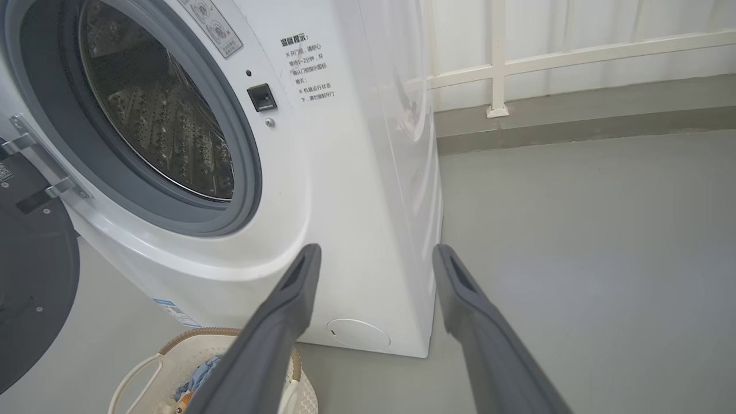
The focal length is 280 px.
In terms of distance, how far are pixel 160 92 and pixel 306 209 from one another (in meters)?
0.430

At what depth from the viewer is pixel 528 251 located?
579 millimetres

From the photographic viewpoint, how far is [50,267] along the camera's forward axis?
1.256 feet

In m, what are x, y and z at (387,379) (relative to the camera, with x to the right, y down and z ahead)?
(0.039, 0.280, 0.447)

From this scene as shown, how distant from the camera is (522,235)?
0.616m

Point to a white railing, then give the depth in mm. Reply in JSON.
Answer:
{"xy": [497, 57], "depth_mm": 821}

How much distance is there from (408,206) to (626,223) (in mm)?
561

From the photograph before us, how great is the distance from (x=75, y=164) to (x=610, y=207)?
972 millimetres

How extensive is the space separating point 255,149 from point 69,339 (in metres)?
0.916

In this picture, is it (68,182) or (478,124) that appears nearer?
(68,182)

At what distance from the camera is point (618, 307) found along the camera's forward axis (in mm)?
440

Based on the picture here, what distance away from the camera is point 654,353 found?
37.5 cm

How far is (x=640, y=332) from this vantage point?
0.401m

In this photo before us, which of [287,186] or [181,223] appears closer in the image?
[287,186]

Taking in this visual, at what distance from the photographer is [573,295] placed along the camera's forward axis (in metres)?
0.478

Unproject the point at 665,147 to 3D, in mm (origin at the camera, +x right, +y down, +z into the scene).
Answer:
(817, -154, 720)

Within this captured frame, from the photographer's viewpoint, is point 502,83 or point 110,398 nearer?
point 110,398

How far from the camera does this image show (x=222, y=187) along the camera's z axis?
47.9cm
